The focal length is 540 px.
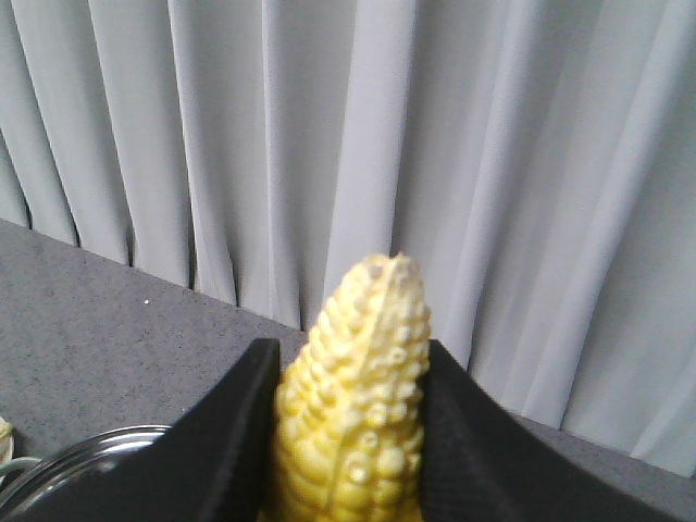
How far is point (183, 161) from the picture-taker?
76.8cm

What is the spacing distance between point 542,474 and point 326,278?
2.239 ft

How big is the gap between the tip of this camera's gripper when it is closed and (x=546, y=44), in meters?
0.43

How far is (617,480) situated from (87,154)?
0.84 m

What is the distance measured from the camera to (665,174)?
51.7 cm

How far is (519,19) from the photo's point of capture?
1.566 feet

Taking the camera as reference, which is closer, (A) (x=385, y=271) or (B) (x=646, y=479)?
(A) (x=385, y=271)

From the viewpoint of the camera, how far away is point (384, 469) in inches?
2.73

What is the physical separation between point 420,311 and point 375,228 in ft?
1.84

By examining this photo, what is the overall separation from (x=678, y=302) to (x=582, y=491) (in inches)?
21.37

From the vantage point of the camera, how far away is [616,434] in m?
0.67

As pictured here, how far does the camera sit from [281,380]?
10.0 cm

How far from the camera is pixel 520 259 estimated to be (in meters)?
0.58

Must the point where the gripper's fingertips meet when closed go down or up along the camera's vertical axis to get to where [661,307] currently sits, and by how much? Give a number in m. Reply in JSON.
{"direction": "down", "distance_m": 0.032}

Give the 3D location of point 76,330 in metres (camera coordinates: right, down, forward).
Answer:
(-0.403, 0.126, 0.800)

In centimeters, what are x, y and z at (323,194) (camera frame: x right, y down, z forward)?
(-3.4, -6.5, 69.4)

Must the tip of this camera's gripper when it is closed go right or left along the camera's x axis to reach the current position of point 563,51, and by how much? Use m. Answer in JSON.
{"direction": "right", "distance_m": 0.183}

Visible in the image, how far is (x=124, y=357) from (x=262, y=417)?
747 millimetres

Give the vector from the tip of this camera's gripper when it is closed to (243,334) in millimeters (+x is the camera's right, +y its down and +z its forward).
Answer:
(-160, 104, 685)

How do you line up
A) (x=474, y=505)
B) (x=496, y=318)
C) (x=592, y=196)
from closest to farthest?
1. (x=474, y=505)
2. (x=592, y=196)
3. (x=496, y=318)

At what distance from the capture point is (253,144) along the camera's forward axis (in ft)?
2.32

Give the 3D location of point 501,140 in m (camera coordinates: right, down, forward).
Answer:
(0.140, -0.096, 0.499)

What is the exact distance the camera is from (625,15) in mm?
433

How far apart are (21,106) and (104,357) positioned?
41.0cm

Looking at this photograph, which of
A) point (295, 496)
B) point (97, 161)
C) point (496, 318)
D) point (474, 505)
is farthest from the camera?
point (97, 161)

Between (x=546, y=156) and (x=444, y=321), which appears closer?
(x=546, y=156)
